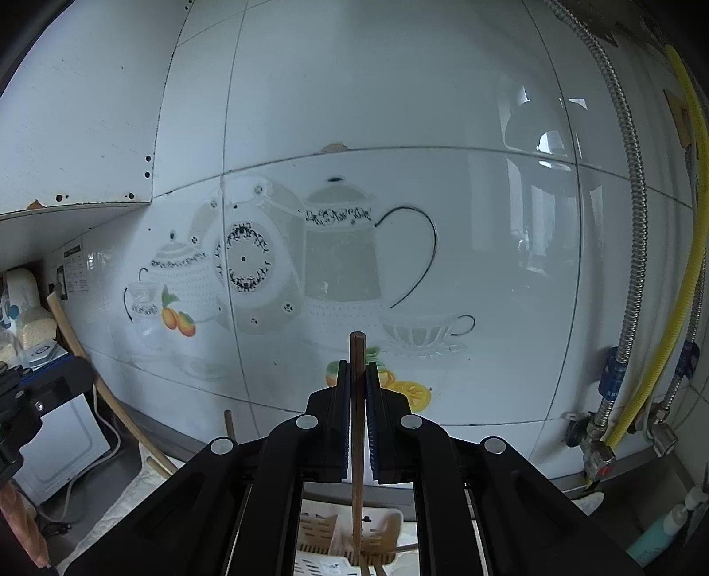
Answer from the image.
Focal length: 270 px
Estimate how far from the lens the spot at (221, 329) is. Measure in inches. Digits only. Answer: 10.7
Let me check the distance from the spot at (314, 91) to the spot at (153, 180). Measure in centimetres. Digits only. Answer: 22.5
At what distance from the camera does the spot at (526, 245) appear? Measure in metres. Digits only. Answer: 0.186
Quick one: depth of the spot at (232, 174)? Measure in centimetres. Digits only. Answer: 22.6
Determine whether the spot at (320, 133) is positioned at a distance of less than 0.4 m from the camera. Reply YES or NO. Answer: YES
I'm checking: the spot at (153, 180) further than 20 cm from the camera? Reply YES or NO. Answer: YES
